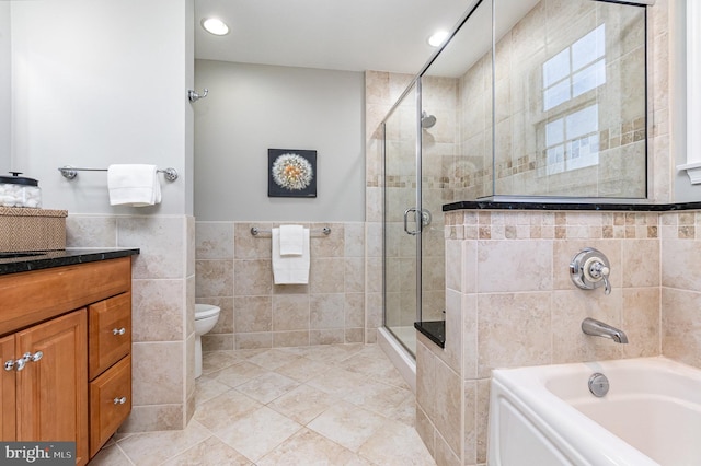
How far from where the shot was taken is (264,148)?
262cm

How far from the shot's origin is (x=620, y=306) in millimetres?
1214

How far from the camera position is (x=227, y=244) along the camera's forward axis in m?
2.55

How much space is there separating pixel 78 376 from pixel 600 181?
2261 mm

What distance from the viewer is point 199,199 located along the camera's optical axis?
8.32ft

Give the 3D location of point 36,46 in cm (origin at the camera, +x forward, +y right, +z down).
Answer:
(145, -144, -86)

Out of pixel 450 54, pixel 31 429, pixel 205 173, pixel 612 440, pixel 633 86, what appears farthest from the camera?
pixel 205 173

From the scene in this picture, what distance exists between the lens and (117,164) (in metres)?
1.47

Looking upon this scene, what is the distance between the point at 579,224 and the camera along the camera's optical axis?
1.18 m

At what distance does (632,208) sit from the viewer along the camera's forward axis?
1.22 m

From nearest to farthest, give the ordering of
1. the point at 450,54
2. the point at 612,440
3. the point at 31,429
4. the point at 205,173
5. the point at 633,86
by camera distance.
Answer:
the point at 612,440
the point at 31,429
the point at 633,86
the point at 450,54
the point at 205,173

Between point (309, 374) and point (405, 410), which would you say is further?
point (309, 374)

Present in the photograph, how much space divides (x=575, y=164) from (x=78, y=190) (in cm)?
240

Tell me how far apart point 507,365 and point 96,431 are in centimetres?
155

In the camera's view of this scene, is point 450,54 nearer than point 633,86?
No

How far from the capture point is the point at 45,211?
1.30 metres

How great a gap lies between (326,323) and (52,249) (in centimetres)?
185

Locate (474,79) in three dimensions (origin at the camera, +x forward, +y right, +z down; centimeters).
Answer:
(202, 79, -98)

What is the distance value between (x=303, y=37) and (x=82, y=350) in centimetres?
223

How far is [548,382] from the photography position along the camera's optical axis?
1.07 metres

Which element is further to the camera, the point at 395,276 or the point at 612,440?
the point at 395,276

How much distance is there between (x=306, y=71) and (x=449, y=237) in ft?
7.11

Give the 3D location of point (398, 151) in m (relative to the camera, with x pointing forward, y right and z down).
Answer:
(2.52, 0.38, -0.65)
